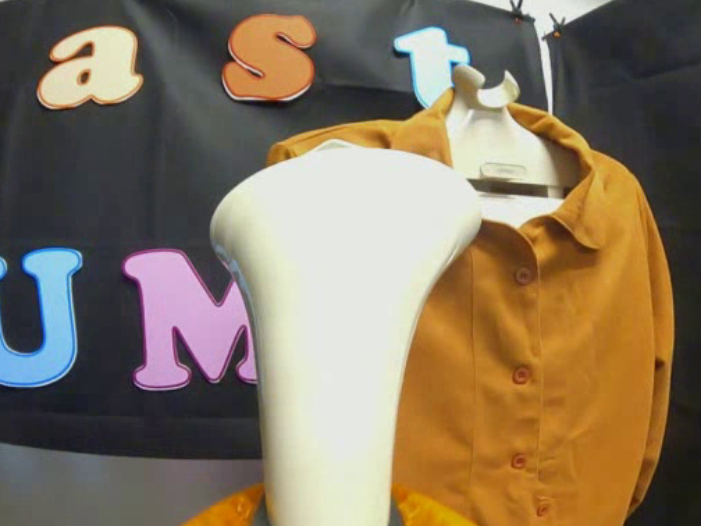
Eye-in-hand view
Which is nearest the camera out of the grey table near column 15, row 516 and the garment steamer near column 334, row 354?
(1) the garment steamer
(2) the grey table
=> (1)
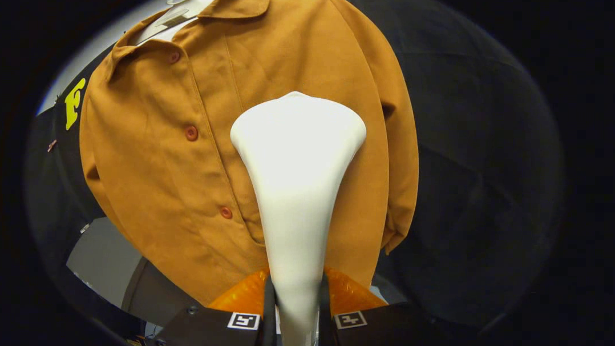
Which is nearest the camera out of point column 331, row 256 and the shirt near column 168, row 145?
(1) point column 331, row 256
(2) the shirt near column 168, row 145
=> (2)
